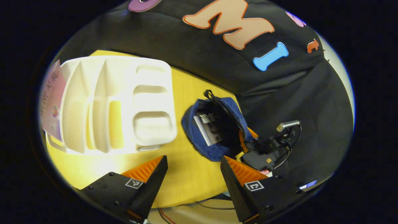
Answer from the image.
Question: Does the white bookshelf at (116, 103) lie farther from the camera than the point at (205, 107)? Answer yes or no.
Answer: no

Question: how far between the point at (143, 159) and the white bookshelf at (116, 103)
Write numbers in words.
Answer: twenty-three centimetres

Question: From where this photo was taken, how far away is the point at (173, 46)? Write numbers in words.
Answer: thirty-eight centimetres

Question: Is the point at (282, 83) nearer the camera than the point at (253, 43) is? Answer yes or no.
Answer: no

